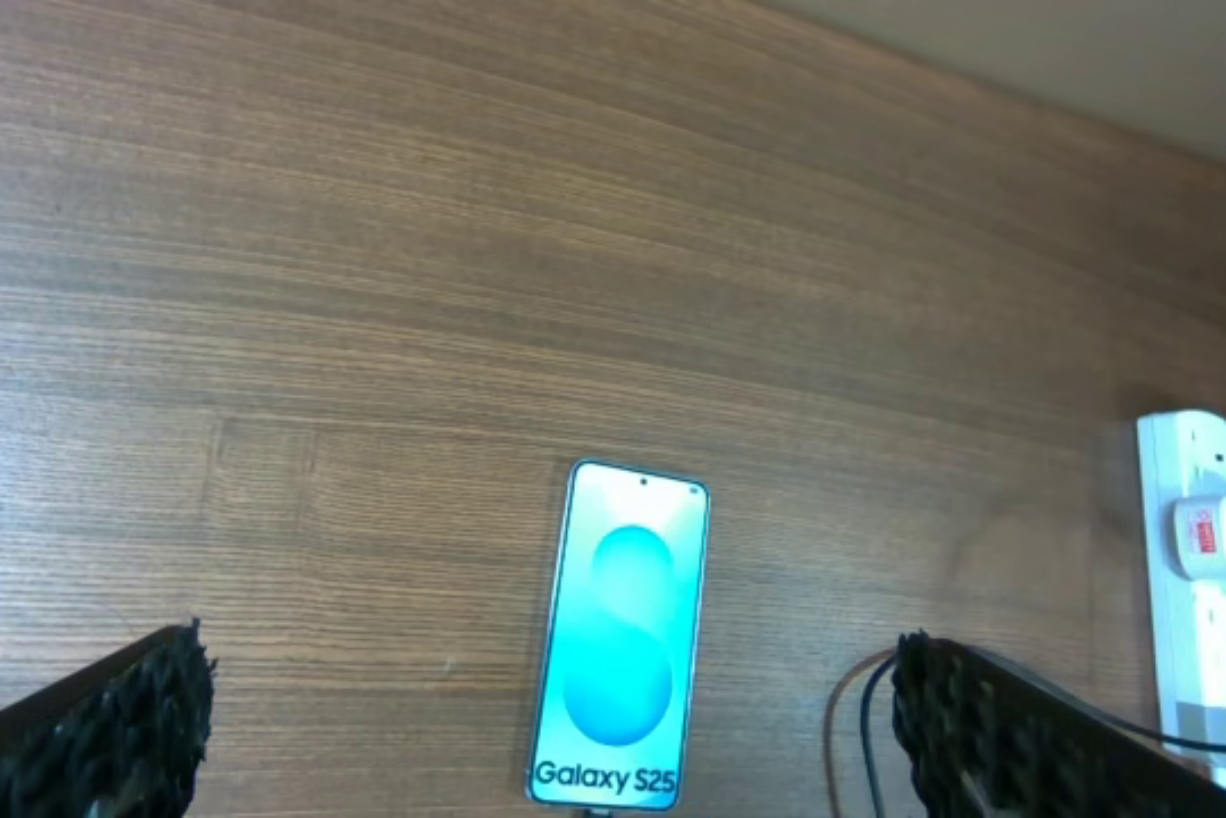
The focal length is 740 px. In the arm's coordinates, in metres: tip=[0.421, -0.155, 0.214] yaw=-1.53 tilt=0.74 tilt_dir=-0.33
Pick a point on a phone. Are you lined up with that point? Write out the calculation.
Phone: at (607, 760)
Where the gripper would land, going straight down: (390, 607)
Error right in the image ≈ 0.094 m
Error up in the image ≈ -0.063 m
Image right, in the arm's axes = (cos(yaw), sin(yaw)) = (cos(-1.53), sin(-1.53)) = (0.041, -0.999)
Image up, in the arm's axes = (-sin(yaw), cos(yaw)) = (0.999, 0.041)
Move = error right × image right + error up × image up = 0.094 × (0.041, -0.999) + (-0.063) × (0.999, 0.041) = (-0.059, -0.096) m
Goal = tip + move = (0.421, -0.155) + (-0.059, -0.096) = (0.362, -0.251) m
Length of the move = √((-0.059)² + (-0.096)²) = 0.113 m
Lined up (within 0.02 m)? 0.113 ≥ 0.02, so no
